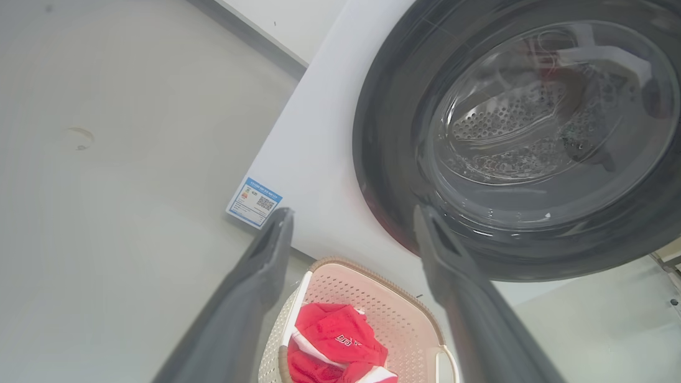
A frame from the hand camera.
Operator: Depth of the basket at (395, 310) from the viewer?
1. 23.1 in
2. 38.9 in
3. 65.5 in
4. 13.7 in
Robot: 1
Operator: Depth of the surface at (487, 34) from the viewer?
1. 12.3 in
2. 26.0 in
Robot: 1
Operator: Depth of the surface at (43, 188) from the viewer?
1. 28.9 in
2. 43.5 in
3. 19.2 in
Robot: 3
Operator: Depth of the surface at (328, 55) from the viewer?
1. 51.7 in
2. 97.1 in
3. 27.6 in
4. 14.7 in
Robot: 4
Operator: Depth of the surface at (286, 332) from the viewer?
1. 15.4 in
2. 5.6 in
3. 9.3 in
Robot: 1
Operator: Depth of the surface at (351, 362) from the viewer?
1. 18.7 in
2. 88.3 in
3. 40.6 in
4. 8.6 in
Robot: 1
